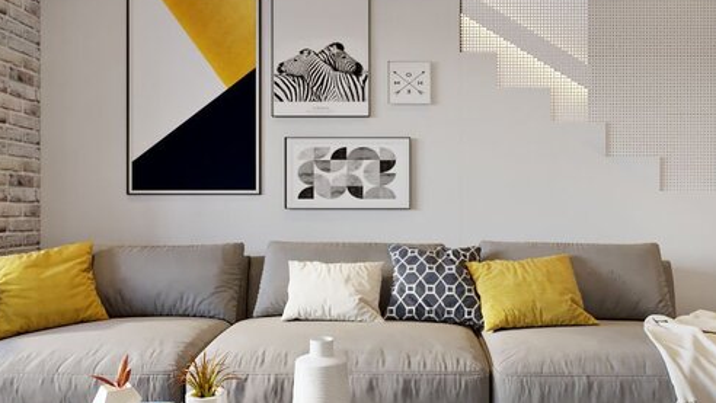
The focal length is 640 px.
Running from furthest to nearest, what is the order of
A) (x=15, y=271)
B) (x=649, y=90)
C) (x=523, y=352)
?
(x=649, y=90)
(x=15, y=271)
(x=523, y=352)

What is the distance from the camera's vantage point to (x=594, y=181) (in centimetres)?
363

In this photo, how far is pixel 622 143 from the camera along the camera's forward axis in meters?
3.66

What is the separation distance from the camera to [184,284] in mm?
3362

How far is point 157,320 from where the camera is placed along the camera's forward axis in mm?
3118

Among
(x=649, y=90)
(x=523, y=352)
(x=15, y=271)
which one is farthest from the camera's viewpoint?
(x=649, y=90)

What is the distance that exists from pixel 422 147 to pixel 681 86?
5.12ft

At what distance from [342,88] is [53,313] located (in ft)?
6.20

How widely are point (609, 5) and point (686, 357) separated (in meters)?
2.15

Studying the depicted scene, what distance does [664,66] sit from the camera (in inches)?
143

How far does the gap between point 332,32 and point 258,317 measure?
1.69m

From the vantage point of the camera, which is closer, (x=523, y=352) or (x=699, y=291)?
(x=523, y=352)

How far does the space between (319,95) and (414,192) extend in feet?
2.60

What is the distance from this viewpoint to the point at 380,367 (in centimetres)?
253

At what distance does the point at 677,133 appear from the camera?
3622 mm

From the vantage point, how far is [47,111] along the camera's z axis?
3950 millimetres

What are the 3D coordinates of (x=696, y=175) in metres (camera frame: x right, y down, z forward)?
(1.99, -0.15, 3.60)

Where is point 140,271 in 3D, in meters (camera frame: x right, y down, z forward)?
(-1.11, 0.36, 3.41)

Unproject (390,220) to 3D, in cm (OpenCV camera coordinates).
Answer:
(20, 11, 376)

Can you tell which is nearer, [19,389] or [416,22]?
[19,389]

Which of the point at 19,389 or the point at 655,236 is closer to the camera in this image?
the point at 19,389

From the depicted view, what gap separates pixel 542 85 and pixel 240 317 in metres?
2.15

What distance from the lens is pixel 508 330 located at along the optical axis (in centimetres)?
285
